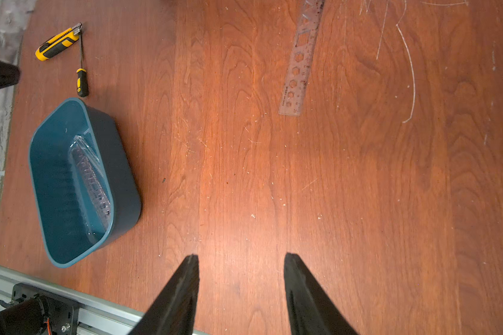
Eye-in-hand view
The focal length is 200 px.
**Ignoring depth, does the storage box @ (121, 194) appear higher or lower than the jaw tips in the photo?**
higher

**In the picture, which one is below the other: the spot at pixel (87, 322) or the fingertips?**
the spot at pixel (87, 322)

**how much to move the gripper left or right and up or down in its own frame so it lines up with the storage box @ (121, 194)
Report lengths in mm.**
left 192, down 99

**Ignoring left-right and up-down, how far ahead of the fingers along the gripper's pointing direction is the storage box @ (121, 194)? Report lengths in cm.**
18.5

